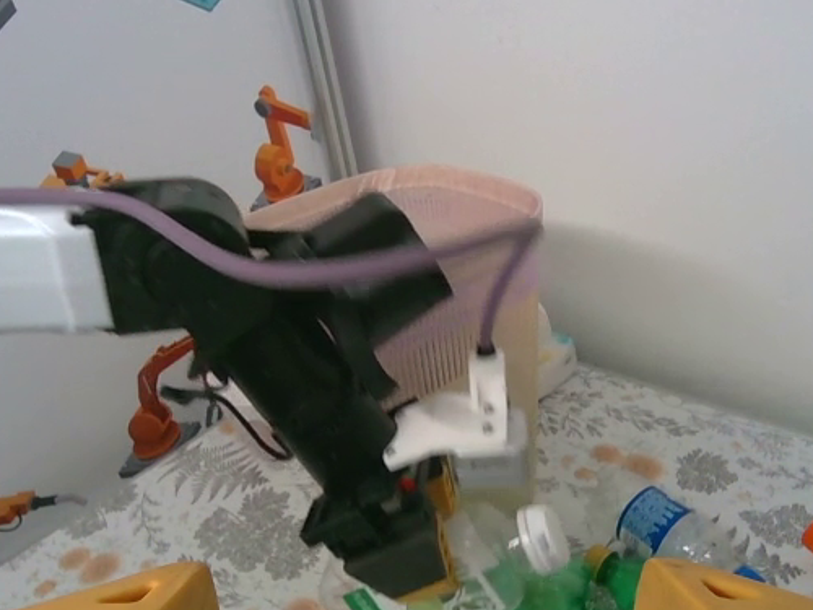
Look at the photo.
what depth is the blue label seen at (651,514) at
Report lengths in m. I'd say 0.535 m.
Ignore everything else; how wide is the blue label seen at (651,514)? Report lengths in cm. About 5.4 cm across.
